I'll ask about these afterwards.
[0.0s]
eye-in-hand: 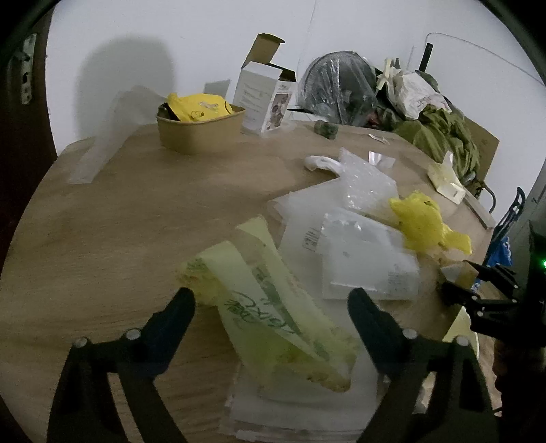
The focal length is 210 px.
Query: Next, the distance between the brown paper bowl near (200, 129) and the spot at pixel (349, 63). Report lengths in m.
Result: approx. 0.81 m
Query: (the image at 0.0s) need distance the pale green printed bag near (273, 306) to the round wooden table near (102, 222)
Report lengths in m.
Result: approx. 0.21 m
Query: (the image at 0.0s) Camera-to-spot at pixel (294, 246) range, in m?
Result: approx. 0.19 m
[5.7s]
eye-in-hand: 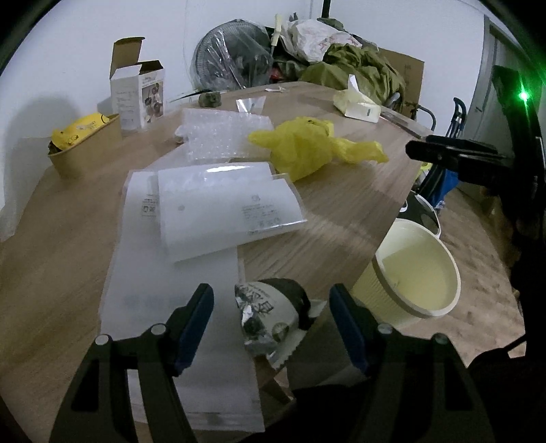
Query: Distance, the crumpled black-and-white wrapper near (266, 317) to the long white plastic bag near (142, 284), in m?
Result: approx. 0.10 m
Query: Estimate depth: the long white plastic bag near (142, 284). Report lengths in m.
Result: approx. 0.13 m
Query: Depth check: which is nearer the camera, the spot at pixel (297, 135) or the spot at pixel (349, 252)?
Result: the spot at pixel (349, 252)
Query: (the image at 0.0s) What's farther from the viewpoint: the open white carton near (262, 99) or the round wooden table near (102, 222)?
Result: the open white carton
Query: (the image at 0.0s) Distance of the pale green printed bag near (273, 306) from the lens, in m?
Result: approx. 0.09 m
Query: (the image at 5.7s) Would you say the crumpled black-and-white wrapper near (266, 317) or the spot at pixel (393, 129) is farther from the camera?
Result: the spot at pixel (393, 129)
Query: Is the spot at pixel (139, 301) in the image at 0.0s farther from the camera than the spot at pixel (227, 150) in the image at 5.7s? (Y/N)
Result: N
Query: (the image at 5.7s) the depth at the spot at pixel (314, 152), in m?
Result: approx. 0.22 m
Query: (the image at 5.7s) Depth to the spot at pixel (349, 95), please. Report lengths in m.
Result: approx. 0.41 m
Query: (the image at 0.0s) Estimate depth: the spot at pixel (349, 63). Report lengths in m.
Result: approx. 0.63 m
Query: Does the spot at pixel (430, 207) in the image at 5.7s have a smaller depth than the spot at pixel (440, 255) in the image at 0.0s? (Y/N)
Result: N
